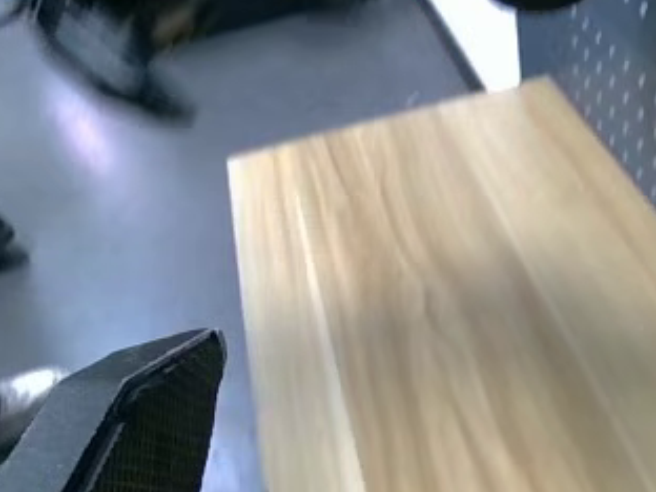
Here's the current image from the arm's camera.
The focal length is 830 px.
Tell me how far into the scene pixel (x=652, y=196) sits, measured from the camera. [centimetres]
53.6 centimetres.
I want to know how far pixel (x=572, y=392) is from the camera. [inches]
16.9 inches.
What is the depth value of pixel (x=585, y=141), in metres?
0.613 metres.
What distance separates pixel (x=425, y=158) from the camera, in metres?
0.638 metres.
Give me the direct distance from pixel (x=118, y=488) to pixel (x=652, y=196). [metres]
0.523 metres.
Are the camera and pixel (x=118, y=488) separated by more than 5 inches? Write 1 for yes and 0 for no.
0
